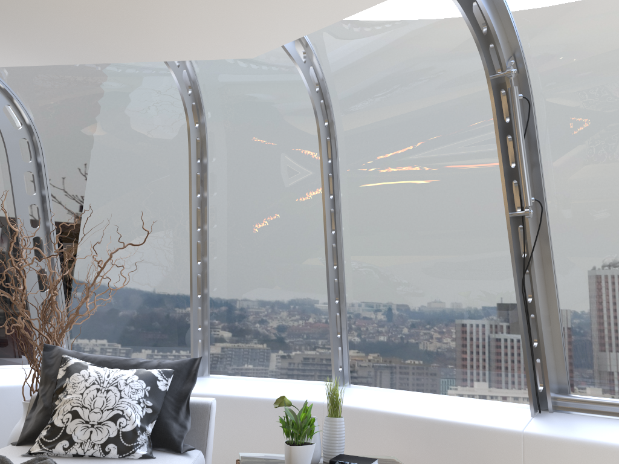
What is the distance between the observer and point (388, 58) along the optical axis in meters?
3.88

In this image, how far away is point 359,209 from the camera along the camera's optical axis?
4.45 m

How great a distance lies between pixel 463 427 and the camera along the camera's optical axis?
3.46 meters

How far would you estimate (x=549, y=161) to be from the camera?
11.4ft

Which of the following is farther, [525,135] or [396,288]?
[396,288]

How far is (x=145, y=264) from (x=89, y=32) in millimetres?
2215

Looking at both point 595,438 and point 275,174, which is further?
point 275,174

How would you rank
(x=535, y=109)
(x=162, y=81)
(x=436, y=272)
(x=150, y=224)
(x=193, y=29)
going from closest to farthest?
(x=193, y=29)
(x=535, y=109)
(x=436, y=272)
(x=162, y=81)
(x=150, y=224)

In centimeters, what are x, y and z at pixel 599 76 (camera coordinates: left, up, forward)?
(-175, 94, 324)

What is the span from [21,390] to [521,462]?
3815 mm

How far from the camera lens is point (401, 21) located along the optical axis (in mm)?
3576

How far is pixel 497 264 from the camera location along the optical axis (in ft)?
12.3

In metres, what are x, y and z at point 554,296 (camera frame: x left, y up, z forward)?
(-1.60, -0.43, 3.51)

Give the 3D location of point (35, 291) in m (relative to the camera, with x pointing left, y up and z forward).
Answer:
(2.49, -0.54, 4.88)

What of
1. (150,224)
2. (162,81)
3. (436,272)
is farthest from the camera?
(150,224)

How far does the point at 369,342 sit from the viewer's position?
4.53 meters

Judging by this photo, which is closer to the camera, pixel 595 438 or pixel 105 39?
pixel 595 438

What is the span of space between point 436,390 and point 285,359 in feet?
4.47

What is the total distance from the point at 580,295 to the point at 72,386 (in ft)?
10.2

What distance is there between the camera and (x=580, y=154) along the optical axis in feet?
11.0

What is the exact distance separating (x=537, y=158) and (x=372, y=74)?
4.41ft

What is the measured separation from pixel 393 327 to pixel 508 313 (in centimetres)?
95

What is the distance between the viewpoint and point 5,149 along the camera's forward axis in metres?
4.70
